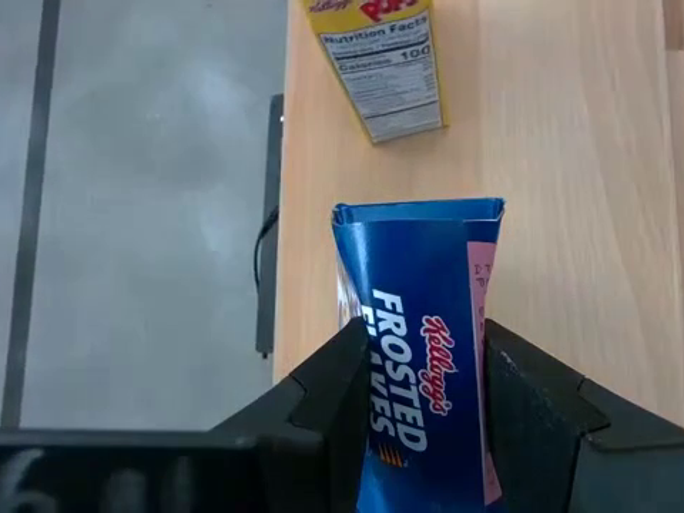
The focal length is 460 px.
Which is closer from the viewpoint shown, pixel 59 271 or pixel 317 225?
pixel 317 225

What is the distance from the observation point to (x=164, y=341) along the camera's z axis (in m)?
1.42

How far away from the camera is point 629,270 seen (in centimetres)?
20.0

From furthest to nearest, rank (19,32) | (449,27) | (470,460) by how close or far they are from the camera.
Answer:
(19,32), (449,27), (470,460)

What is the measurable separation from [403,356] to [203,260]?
140.0 centimetres

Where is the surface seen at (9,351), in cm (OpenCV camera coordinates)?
(-106.3, 30.5, 157.6)

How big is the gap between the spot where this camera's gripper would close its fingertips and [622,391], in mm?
141

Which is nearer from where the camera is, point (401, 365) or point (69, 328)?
point (401, 365)

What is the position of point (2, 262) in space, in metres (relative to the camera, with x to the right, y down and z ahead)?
(-1.122, 0.022, 1.633)

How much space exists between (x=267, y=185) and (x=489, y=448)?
135.1 centimetres

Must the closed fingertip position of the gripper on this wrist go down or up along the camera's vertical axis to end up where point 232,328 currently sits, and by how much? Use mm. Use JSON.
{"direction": "down", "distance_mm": 188}

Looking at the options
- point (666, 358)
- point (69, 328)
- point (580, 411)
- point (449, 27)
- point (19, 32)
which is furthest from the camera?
point (19, 32)

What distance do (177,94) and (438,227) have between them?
162.6cm

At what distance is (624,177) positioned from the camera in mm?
206

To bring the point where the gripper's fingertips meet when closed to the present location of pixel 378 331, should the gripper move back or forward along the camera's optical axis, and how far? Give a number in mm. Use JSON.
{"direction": "back", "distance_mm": 19}

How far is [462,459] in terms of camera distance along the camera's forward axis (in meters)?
0.09

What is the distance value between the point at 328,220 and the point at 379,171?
1.44 inches

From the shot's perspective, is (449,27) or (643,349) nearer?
(643,349)

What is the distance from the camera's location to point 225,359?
135.9 cm

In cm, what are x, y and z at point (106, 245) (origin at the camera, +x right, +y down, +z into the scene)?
(-73.8, -3.3, 152.6)

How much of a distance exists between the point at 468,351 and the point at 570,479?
0.03 meters

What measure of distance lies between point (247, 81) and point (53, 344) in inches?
40.31

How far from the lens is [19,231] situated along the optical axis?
1632 mm

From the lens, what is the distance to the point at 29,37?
1.74m

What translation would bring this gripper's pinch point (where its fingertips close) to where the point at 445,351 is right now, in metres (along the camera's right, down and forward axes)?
(-0.001, -0.002, -0.023)

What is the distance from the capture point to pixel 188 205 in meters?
1.46

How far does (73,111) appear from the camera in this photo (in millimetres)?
1639
